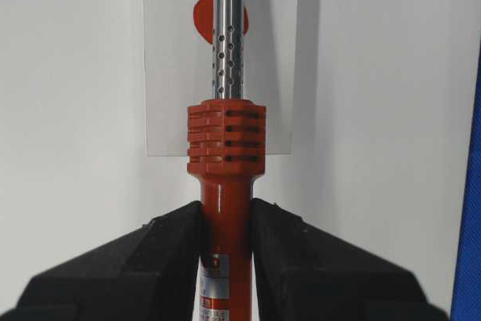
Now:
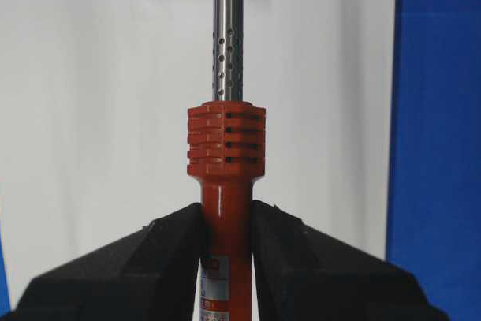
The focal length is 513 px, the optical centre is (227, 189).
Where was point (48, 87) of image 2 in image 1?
[34, 246]
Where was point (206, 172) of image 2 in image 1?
moved
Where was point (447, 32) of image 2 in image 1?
out of view
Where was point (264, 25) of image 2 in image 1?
[305, 173]
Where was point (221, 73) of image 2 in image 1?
moved
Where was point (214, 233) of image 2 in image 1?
moved
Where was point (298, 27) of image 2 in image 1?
[348, 175]
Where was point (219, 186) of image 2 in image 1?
moved
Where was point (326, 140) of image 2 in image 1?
hidden
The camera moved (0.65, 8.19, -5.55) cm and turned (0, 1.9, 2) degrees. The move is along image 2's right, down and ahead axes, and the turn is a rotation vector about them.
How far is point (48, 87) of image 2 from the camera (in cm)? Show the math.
Match in image 1: (34, 246)
Lens distortion: small
Corrected for the turn = (34, 246) rotated by (0, -1.9, -2) degrees = (16, 254)
Shift in y = 254 - 87 = 167 px
Pixels from centre = 254 - 189 = 65 px
Depth = (focal length · move down - pixels from centre · move ahead) / shift = (513 · 8.19 - 65 · (-5.55)) / 167 = (4201.47 - (-360.75)) / 167 = 4562.22 / 167 = 27.3 cm
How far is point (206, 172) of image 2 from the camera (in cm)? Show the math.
Match in image 1: it moved, so can't triangulate
Estimated depth ≈ 15.1 cm
